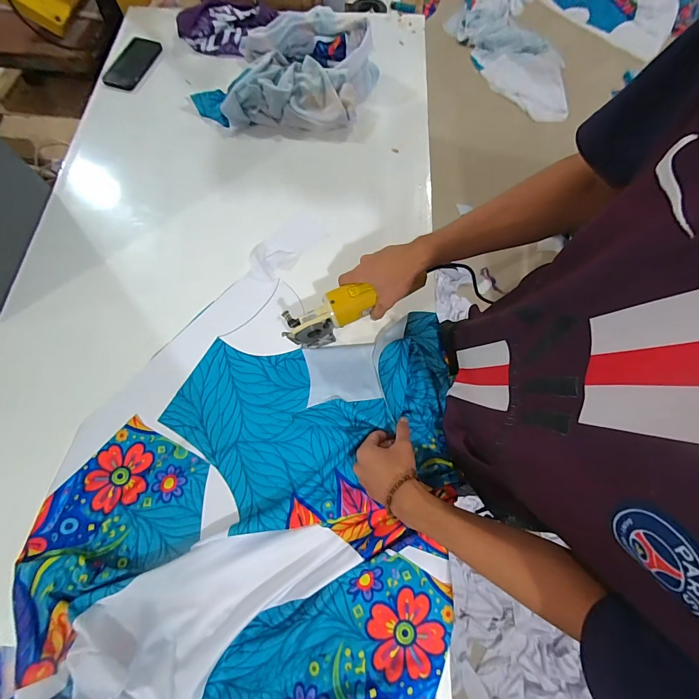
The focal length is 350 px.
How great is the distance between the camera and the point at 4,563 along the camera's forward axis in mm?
500

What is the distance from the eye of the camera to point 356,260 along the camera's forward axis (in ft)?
2.249

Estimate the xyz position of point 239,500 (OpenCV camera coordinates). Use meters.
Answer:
(-0.164, 0.225, 0.523)

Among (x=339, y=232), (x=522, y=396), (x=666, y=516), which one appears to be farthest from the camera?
(x=339, y=232)

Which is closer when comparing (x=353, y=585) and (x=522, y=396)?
(x=522, y=396)

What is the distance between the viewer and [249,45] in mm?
836

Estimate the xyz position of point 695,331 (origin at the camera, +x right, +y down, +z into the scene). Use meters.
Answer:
(0.185, -0.009, 0.187)

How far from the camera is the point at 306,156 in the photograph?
768 millimetres

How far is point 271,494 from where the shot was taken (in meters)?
0.529

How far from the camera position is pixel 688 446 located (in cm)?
18.2

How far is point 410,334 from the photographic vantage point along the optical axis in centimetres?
62.0

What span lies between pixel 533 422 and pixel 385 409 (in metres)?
0.271

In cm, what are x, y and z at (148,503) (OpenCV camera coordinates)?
(-29.8, 22.8, 51.9)

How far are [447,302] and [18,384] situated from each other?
134.7cm

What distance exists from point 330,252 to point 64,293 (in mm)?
515

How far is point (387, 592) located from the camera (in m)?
0.489

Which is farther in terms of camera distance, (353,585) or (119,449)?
(119,449)

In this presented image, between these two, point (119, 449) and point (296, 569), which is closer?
point (296, 569)

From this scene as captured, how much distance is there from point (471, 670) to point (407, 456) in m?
1.075

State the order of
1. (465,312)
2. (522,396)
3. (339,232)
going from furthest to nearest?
(465,312)
(339,232)
(522,396)

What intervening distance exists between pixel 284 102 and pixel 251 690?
1.012 meters

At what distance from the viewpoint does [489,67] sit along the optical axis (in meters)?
1.894

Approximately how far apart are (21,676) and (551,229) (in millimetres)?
857
